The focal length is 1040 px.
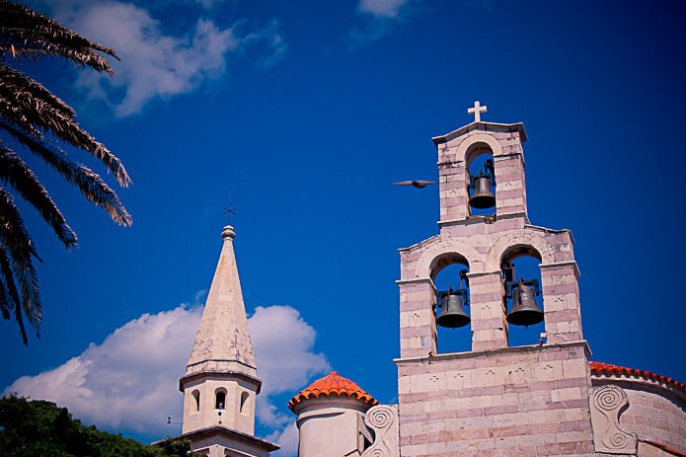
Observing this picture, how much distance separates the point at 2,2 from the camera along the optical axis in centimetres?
1762

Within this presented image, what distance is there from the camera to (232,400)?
44.0 m

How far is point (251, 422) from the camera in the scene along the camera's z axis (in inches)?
1746

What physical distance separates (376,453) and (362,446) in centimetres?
38

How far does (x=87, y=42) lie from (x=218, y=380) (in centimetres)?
2744

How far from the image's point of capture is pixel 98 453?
27.3 m

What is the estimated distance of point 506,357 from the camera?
1993 cm

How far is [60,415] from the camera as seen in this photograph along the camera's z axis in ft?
91.1

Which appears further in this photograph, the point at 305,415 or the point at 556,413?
the point at 305,415

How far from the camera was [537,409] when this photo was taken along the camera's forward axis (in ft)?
63.3

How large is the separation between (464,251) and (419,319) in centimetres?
173

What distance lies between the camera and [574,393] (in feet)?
63.1

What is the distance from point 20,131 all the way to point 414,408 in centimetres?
892

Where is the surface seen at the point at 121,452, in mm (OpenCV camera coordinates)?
(-5916, 5995, 27672)

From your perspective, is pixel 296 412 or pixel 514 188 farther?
pixel 296 412

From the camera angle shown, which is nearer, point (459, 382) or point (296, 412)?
point (459, 382)

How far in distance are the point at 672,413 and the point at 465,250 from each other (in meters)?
7.16

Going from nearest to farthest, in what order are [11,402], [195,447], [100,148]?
[100,148], [11,402], [195,447]

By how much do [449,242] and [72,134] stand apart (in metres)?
7.90

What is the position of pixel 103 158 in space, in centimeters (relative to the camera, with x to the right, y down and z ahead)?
(-440, -129, 1905)

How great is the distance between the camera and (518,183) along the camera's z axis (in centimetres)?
2170

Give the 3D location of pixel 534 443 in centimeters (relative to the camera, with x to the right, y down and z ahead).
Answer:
(350, 394, 1900)

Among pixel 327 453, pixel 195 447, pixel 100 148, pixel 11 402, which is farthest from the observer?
pixel 195 447
